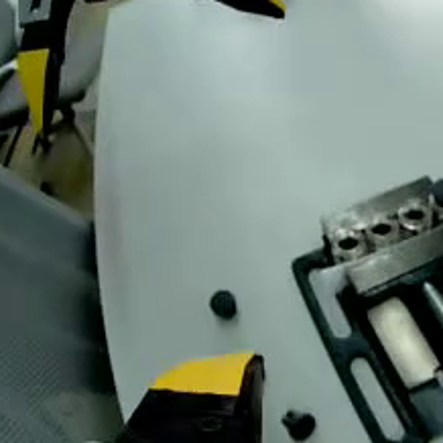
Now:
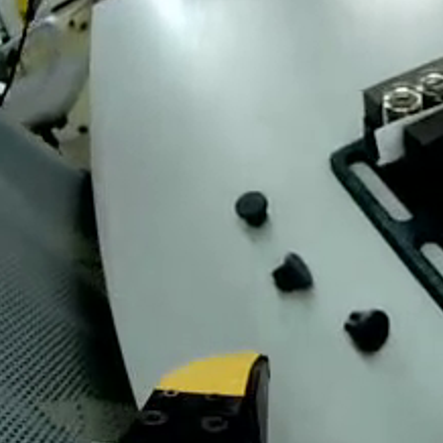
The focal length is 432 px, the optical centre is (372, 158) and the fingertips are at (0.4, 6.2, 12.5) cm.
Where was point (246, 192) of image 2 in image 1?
[219, 289]
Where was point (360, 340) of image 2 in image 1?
[293, 431]
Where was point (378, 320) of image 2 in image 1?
[307, 421]
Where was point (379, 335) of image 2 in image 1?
[307, 430]
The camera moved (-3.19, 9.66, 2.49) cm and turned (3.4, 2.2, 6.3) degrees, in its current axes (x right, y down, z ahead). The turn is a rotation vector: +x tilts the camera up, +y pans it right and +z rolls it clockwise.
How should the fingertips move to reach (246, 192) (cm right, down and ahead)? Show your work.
In image 1: (219, 289)
Lens distortion: too large to triangulate
Depth by eye ≈ 23.4 cm
Right of the camera ≈ -7.0 cm
Down from the camera ≈ 1.9 cm
From the fingertips = (right, down, depth) − fingertips = (-7.0, 1.9, 23.4) − (0.4, 6.2, 12.5) = (-7.4, -4.3, 10.9) cm
If I closed now, would that point be between the fingertips? no
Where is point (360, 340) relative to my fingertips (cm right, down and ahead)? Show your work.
In image 1: (293, 431)
Lens distortion: too large to triangulate
Depth by eye ≈ 17.4 cm
Right of the camera ≈ -0.5 cm
Down from the camera ≈ 7.8 cm
From the fingertips = (right, down, depth) − fingertips = (-0.5, 7.8, 17.4) − (0.4, 6.2, 12.5) = (-0.9, 1.6, 4.9) cm
If I closed now, would that point be between the fingertips? no
